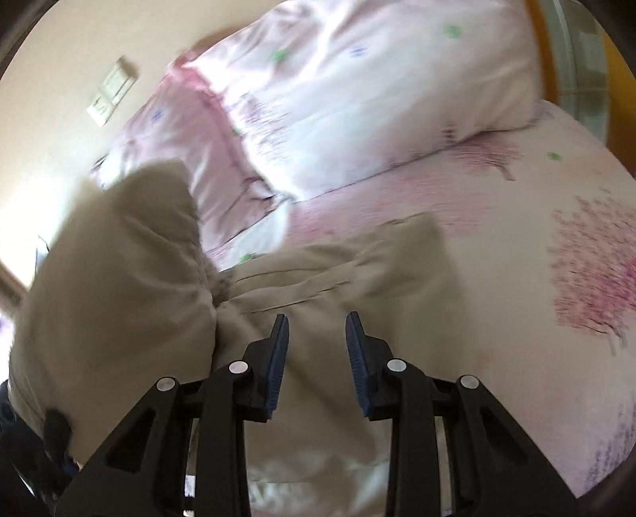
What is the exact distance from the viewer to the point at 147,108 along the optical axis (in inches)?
13.22

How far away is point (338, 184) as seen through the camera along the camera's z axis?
387 millimetres

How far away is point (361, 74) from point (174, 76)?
1.156 ft

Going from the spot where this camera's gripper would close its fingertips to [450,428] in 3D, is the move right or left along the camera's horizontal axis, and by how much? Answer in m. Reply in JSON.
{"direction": "right", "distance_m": 0.041}

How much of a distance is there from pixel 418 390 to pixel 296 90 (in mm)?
367

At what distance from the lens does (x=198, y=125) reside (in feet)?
1.24

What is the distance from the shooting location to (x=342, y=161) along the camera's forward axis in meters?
0.35

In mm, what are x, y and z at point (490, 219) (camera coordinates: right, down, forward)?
(205, -49, 236)

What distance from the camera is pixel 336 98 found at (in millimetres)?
279

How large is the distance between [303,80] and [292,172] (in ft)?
0.50

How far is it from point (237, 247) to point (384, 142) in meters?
0.33

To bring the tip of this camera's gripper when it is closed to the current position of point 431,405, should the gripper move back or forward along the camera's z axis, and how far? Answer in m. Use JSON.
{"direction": "back", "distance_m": 0.072}

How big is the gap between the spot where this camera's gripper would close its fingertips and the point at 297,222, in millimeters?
295

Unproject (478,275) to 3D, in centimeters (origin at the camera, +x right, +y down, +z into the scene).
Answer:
(16.1, 1.4, 20.7)

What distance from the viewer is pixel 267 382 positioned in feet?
0.24

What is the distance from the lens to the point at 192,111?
363 millimetres

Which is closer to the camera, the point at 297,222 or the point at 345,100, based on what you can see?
the point at 345,100

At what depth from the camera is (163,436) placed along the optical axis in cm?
4.3

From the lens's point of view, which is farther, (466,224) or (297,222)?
(297,222)

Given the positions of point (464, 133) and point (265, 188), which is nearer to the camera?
point (464, 133)

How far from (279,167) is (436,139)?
0.837ft

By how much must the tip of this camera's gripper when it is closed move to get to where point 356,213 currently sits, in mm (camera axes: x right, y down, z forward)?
(54, -103, 210)

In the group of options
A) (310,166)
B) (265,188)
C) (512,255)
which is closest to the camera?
(512,255)

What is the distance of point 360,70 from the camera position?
24.1 centimetres

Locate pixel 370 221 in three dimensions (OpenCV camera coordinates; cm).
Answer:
(6.9, -5.2, 31.7)

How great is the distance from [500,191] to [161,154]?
0.59 m

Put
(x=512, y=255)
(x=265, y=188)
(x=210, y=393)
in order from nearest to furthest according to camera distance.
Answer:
(x=210, y=393)
(x=512, y=255)
(x=265, y=188)
